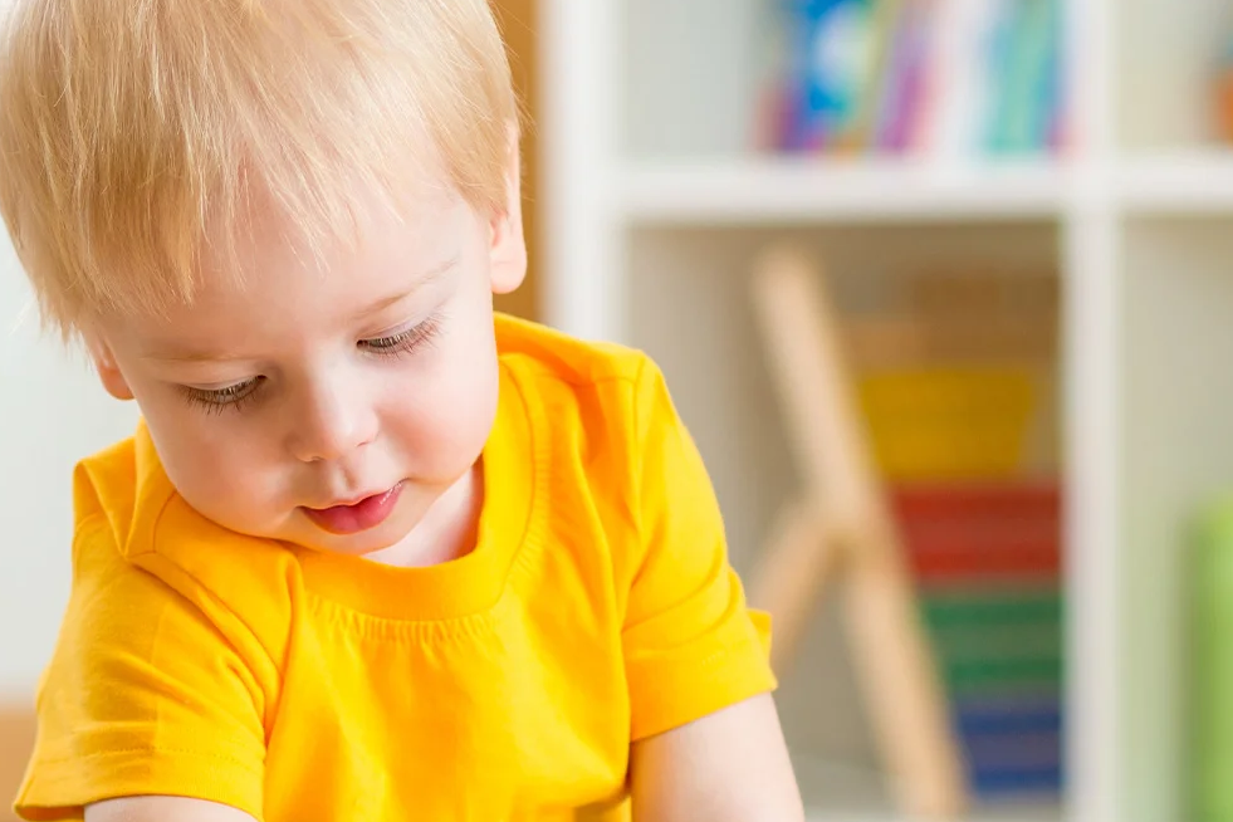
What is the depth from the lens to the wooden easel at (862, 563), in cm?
345.2
